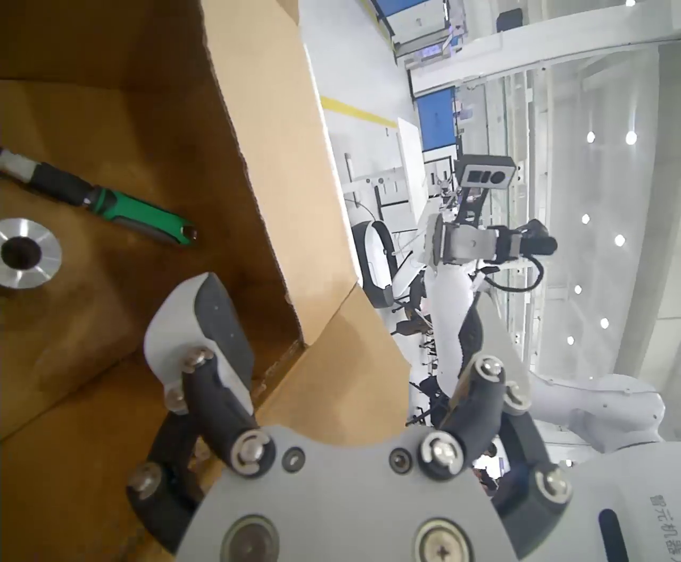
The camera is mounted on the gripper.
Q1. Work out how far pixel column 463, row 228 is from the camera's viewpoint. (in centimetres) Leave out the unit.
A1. 31.8

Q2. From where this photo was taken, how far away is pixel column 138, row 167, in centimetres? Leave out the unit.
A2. 21.9

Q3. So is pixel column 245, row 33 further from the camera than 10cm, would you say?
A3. Yes

